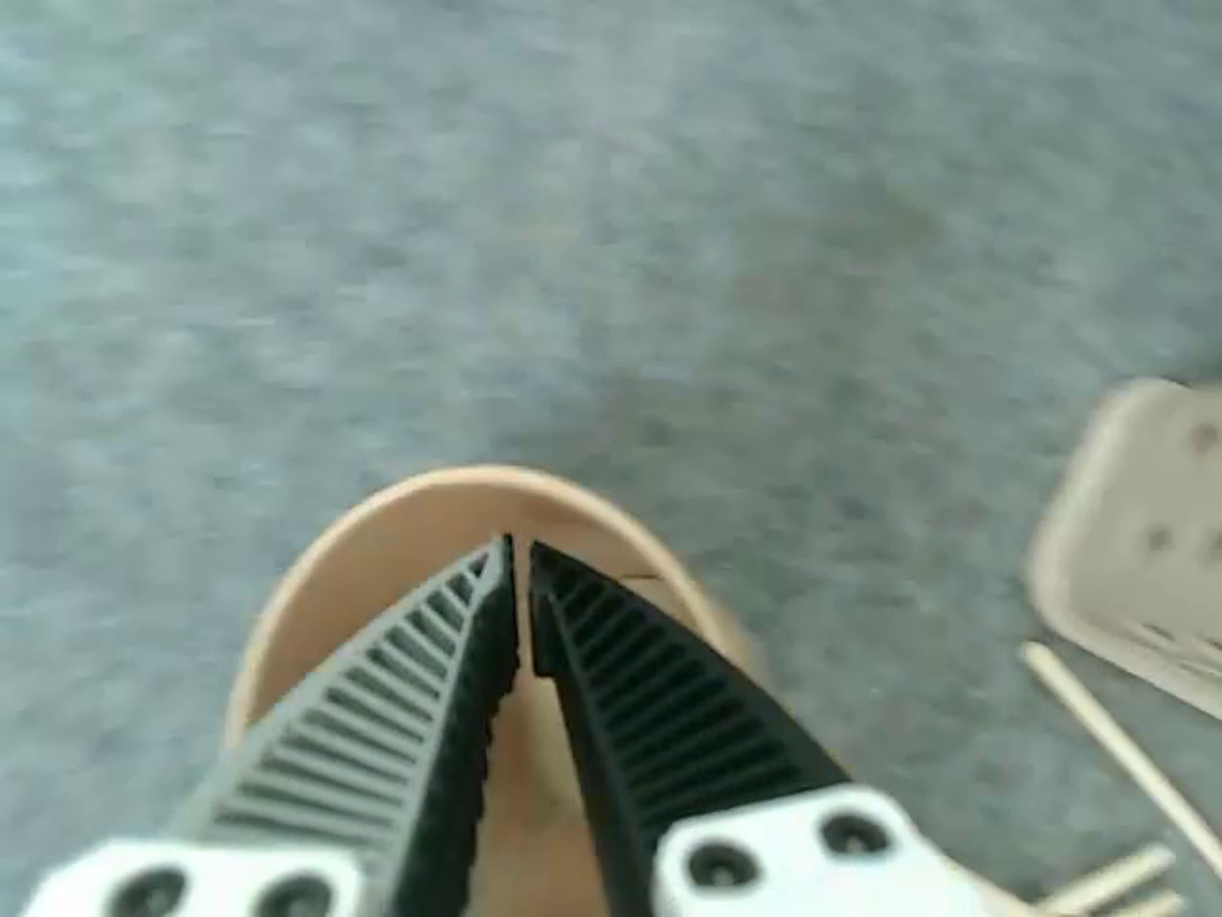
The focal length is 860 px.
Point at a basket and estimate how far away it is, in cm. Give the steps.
Position in the image: (1137, 518)
Edges: (1124, 388), (1124, 667)
Size in pixels = 667 - 388 = 279 px
Physical size ≈ 6.8 cm
Distance = focal length · physical size / size in pixels = 860 · 6.8 / 279 = 21.0 cm
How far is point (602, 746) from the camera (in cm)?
9.0
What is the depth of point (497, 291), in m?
0.190
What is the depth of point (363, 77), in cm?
18.7
